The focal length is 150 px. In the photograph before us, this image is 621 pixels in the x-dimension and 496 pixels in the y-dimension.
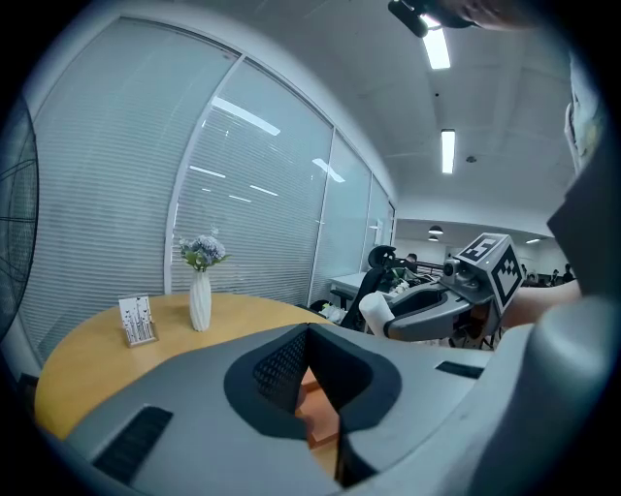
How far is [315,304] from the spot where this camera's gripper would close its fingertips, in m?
1.43

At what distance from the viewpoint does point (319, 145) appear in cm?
127.2

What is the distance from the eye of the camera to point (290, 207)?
113.1 centimetres

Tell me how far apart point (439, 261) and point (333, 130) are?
4933 mm

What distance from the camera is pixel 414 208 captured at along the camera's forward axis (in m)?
3.68

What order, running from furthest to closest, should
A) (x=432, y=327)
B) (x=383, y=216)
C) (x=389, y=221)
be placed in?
1. (x=389, y=221)
2. (x=383, y=216)
3. (x=432, y=327)

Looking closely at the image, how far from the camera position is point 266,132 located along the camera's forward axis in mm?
860

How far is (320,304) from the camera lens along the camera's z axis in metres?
1.42

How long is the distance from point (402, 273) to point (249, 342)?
74.27 inches

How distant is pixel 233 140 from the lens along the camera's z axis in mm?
718

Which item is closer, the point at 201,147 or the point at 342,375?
the point at 342,375

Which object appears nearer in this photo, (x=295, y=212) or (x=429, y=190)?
(x=295, y=212)

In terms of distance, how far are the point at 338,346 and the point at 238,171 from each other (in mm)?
1006

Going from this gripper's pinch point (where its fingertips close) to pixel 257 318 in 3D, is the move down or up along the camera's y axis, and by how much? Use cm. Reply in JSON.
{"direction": "down", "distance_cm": 25.4}

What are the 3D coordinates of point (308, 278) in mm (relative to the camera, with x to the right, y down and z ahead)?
(-33, 291, 1396)

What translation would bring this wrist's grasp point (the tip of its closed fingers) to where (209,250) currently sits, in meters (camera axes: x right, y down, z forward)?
(-0.312, -0.048, 0.274)

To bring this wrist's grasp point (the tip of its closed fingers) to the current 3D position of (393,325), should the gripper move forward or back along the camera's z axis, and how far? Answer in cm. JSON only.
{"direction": "forward", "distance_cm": 3.2}

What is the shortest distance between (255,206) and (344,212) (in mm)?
1141

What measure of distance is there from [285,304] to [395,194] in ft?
13.75

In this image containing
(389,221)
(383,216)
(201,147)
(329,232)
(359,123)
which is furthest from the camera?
(389,221)

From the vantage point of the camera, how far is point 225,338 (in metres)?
0.41

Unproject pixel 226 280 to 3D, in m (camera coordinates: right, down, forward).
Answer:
(-0.530, 0.200, 0.830)

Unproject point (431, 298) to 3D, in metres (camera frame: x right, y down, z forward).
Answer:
(0.175, 0.074, 0.173)

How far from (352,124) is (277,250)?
2140mm

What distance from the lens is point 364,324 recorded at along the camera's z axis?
3.296 feet

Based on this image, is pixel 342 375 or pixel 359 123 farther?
pixel 359 123

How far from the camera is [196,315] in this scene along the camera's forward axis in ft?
1.27
